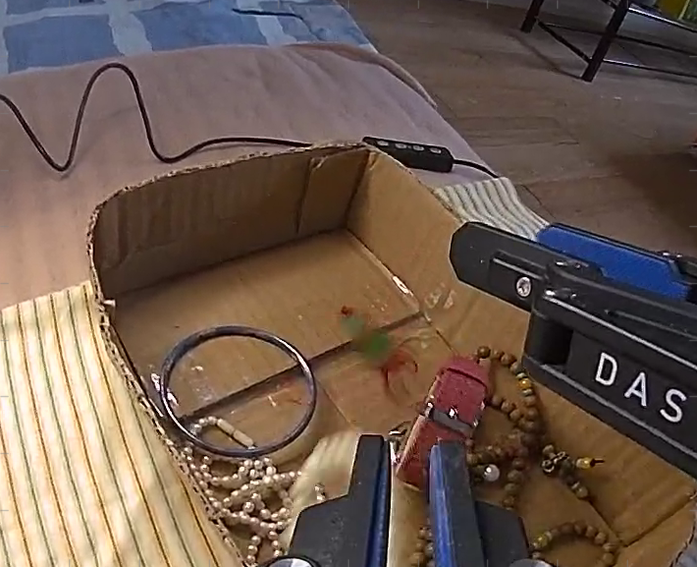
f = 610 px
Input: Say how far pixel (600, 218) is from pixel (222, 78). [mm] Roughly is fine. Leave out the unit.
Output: 856
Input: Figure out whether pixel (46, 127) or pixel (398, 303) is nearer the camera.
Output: pixel (398, 303)
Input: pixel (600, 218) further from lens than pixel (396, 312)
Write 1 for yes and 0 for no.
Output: 1
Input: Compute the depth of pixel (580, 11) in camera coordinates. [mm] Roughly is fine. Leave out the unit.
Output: 2018
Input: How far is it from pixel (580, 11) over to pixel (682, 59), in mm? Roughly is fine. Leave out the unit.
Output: 574
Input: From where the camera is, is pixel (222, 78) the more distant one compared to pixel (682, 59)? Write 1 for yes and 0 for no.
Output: 0
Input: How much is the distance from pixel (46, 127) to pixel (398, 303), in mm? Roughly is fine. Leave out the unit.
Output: 282
